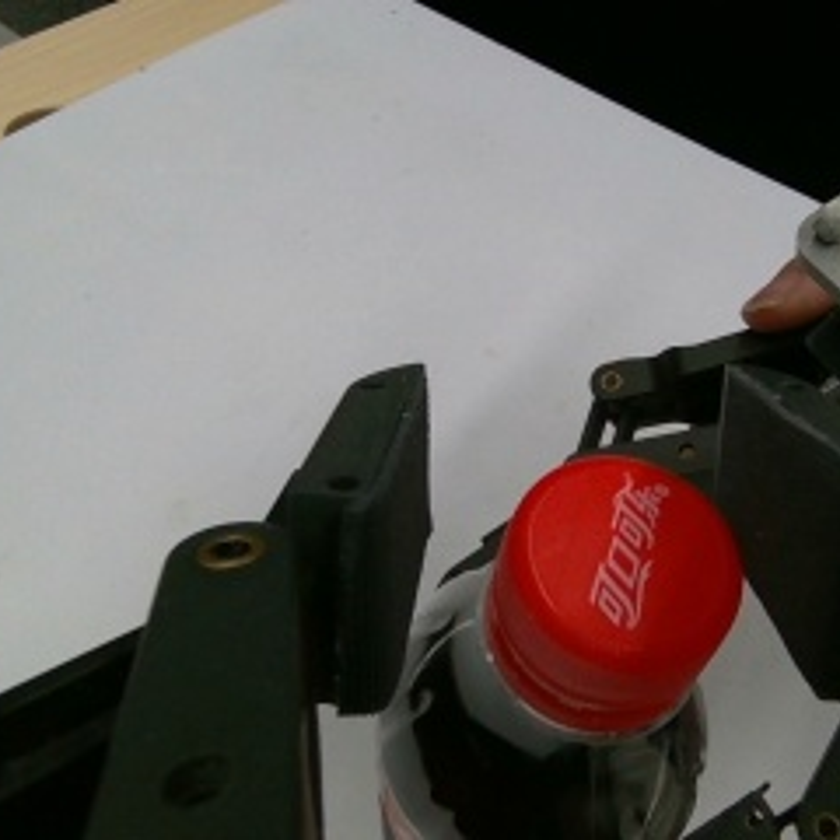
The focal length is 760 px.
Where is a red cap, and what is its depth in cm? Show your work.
Location: (614, 582)
Edge pixels: (532, 709), (681, 480)
Size in the image = sqrt((681 - 532)**2 + (709 - 480)**2) = 273 px
Real size ~ 4.0 cm
Distance from the camera = focal length * real size / size in the image = 760 * 4.0 / 273 = 11.1 cm
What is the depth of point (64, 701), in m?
0.068
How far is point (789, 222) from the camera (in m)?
0.465
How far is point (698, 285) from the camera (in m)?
0.414
